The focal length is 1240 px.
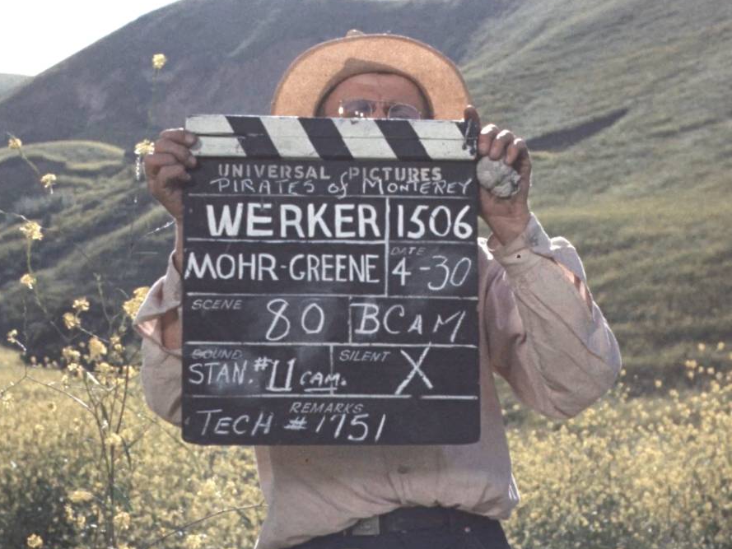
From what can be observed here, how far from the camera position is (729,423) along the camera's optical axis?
723 cm

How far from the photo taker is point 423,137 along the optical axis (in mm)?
3181

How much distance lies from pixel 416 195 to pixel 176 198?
62cm

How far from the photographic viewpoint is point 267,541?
310cm

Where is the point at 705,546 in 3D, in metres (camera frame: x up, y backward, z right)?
(-1.45, -6.61, 1.80)

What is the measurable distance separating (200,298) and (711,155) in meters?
23.6

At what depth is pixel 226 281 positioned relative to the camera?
10.5 feet

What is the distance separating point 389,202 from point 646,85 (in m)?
30.5

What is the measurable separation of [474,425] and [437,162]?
2.24 feet

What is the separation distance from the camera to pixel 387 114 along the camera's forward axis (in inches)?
135

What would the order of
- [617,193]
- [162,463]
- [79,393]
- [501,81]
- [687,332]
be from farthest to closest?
[501,81], [617,193], [687,332], [79,393], [162,463]

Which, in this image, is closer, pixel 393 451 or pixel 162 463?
pixel 393 451

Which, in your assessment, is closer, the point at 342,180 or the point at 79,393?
the point at 342,180

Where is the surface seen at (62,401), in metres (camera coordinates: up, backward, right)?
(-0.93, -9.11, -2.23)

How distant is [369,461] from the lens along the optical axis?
10.3 feet

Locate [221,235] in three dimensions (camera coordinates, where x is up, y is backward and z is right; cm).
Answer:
(10, -320, -37)

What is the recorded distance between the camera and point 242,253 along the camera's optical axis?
3.21 metres

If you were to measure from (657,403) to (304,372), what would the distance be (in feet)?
36.9

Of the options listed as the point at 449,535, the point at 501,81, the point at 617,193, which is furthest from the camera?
the point at 501,81

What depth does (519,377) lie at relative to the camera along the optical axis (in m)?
3.29

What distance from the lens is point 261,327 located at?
3.19 m

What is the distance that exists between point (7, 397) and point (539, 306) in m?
2.78
